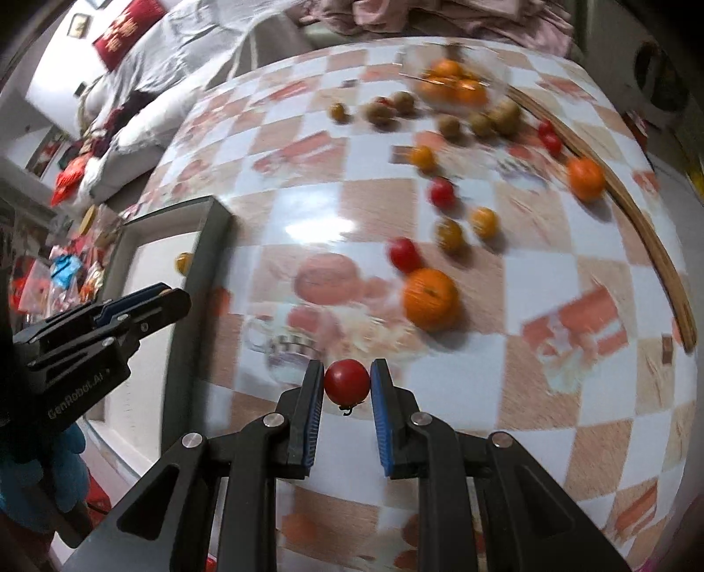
farther of pixel (119, 278) and pixel (306, 513) - Pixel (119, 278)
farther of pixel (448, 305) and pixel (225, 238) - Pixel (225, 238)
farther of pixel (445, 225) and pixel (301, 213) - Pixel (301, 213)
